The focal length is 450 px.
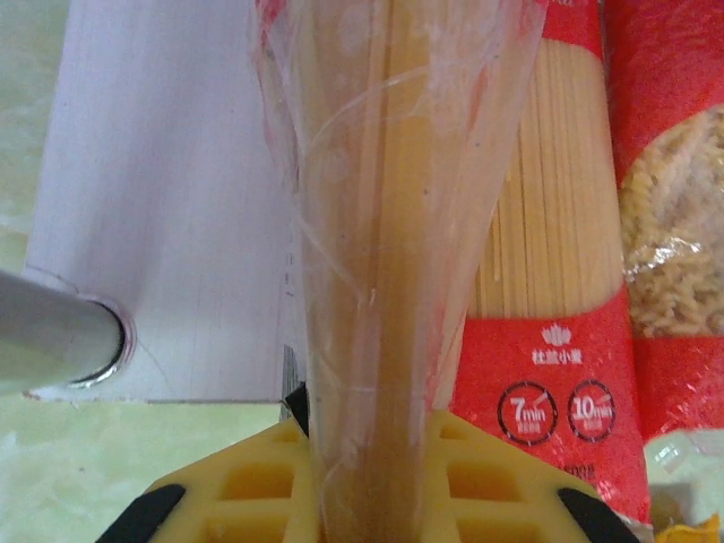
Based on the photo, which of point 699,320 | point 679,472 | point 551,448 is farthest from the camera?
point 679,472

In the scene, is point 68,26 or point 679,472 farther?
point 679,472

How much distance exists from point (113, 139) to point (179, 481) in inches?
5.33

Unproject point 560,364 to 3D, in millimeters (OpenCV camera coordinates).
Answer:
(70, 33, 157)

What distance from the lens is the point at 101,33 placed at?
0.527 ft

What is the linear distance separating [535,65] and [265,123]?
10.7cm

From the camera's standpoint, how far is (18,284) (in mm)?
95

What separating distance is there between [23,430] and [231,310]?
0.12 m

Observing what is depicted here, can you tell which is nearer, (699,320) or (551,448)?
(551,448)

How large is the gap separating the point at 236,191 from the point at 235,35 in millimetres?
64

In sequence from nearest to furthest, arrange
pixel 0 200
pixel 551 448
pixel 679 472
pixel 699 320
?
pixel 551 448 < pixel 699 320 < pixel 0 200 < pixel 679 472

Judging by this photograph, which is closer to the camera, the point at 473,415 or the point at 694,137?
the point at 473,415

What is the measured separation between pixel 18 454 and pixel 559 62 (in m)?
0.28

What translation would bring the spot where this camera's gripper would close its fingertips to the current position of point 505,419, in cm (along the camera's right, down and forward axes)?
(4.8, 2.1, 5.6)

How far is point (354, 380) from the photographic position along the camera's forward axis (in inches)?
2.10

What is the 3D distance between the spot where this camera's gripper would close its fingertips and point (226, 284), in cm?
8.3

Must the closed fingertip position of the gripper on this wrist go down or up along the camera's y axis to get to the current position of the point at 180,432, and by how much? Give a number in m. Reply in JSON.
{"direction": "down", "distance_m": 0.045}

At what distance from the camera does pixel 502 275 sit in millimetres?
160

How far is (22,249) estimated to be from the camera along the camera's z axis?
201mm

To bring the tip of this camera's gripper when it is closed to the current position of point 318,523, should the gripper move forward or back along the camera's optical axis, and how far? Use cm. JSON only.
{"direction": "back", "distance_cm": 4.0}

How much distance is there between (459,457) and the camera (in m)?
0.07

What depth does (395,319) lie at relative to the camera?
0.05 metres

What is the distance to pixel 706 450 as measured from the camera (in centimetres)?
27.5

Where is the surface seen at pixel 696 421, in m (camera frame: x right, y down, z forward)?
(0.128, 0.058, 0.168)

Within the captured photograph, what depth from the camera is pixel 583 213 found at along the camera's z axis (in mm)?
167

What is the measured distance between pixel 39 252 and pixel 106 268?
0.02m

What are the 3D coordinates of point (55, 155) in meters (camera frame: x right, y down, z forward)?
(-0.105, -0.040, 0.151)
